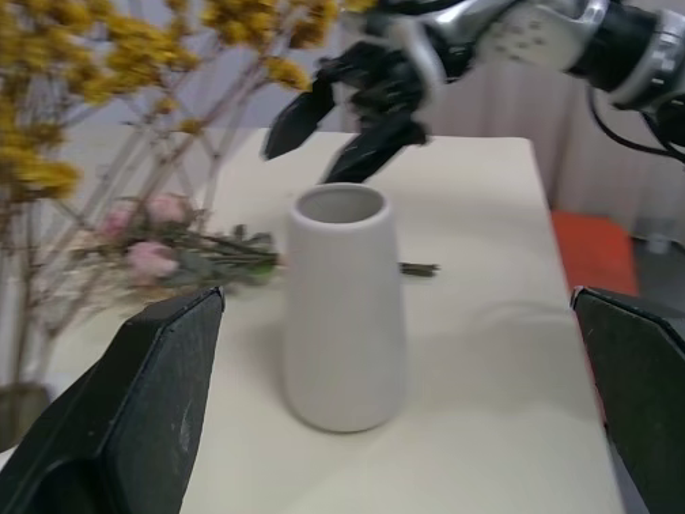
Is the point at (152, 513) set back farther from the camera than the point at (359, 322)? (Y/N)
N
How far is the point at (460, 458) away from the point at (16, 82)? Reply in plain English.
A straight line from the point at (460, 458) to the point at (16, 82) would be 29cm long.
Find the depth of the point at (561, 63). Reply in plain English.
The camera sees the point at (561, 63) at a depth of 39cm.
